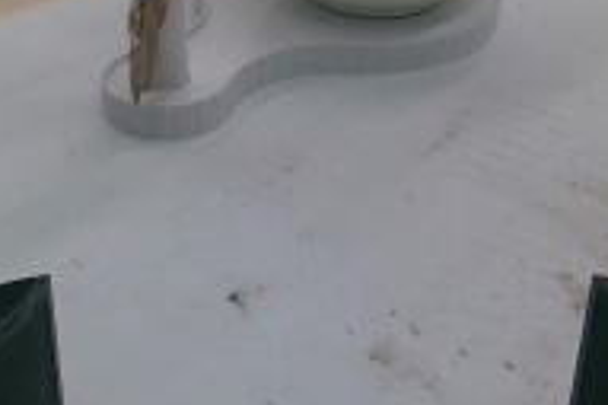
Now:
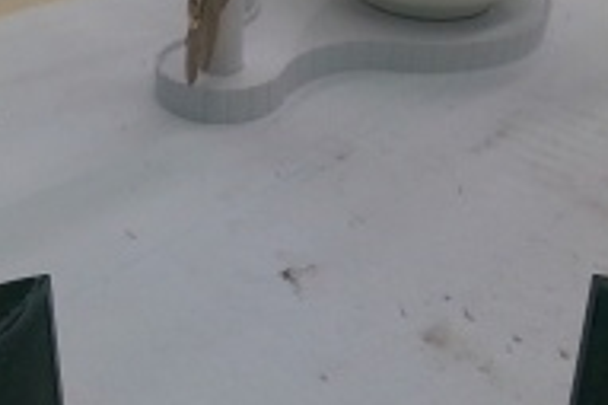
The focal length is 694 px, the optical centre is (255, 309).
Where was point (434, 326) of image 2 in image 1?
[380, 344]
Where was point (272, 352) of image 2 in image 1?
[218, 380]
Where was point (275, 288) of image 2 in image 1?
[222, 313]
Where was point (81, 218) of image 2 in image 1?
[28, 249]
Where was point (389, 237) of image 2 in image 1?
[337, 252]
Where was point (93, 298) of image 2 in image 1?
hidden
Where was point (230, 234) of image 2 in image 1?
[178, 258]
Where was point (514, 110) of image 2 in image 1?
[464, 109]
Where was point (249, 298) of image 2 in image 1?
[196, 324]
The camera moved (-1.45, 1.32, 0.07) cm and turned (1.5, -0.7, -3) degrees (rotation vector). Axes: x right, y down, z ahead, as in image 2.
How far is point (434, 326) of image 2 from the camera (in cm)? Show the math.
Same point in image 1: (380, 344)
Lens distortion: small
Without the rotation = (380, 344) rotated by (-1.5, 0.7, 3) degrees = (387, 369)
Parallax in x = 387 - 434 = -47 px
Pixels from centre = 387 - 255 = 132 px
Depth = (focal length * move right - pixels from centre * move ahead) / parallax = (694 * (-1.45) - 132 * 0.07) / (-47) = (-1006.3 - 9.24) / (-47) = -1015.54 / (-47) = 21.6 cm
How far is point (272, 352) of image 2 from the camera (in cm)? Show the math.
Same point in image 1: (218, 380)
Lens distortion: small
Without the rotation = (218, 380) rotated by (-1.5, 0.7, 3) degrees = (222, 397)
Parallax in x = 222 - 272 = -50 px
Pixels from centre = 222 - 255 = -33 px
Depth = (focal length * move right - pixels from centre * move ahead) / parallax = (694 * (-1.45) - (-33) * 0.07) / (-50) = (-1006.3 - (-2.31)) / (-50) = -1003.99 / (-50) = 20.1 cm
